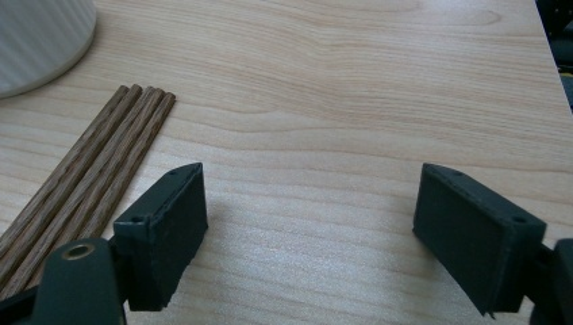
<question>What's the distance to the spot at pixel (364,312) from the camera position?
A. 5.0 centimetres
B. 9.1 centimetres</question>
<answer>B</answer>
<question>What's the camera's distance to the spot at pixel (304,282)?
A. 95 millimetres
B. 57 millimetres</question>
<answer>A</answer>
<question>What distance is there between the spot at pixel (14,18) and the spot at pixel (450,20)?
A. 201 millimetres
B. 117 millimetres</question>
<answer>A</answer>
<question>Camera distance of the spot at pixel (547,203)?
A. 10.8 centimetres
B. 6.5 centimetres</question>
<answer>A</answer>
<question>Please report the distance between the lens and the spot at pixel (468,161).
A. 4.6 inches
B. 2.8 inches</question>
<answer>A</answer>
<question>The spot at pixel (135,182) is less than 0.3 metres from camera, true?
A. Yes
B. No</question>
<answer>A</answer>
